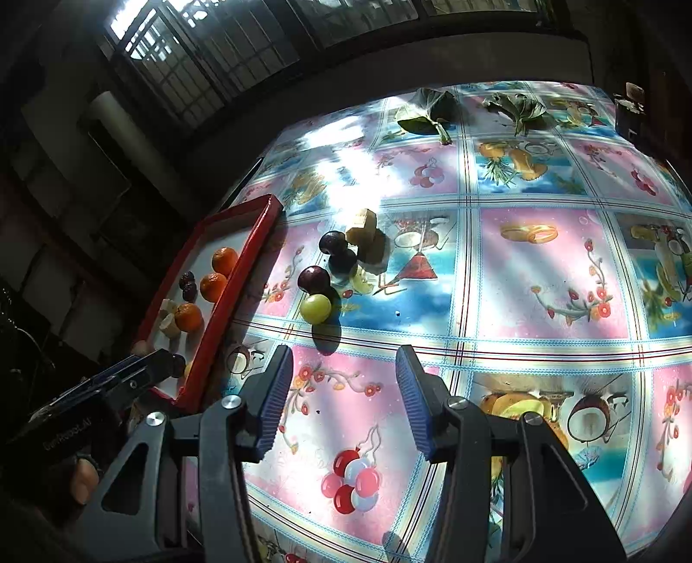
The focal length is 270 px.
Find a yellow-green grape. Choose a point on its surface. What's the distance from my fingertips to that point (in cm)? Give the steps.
Where the fingertips would meet: at (345, 359), depth ≈ 12.9 cm
Yellow-green grape: at (315, 309), depth ≈ 21.1 cm
Ahead = object depth - fingertip depth = 21.1 - 12.9 = 8.2 cm
Right of the fingertips ≈ -2.2 cm
Down from the fingertips ≈ -1.7 cm
Total distance = √(ahead² + right² + down²) = √(8.2² + (-2.2)² + (-1.7)²) = 8.7 cm
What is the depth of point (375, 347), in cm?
18.8
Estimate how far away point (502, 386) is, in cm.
13.3
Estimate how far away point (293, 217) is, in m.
0.345
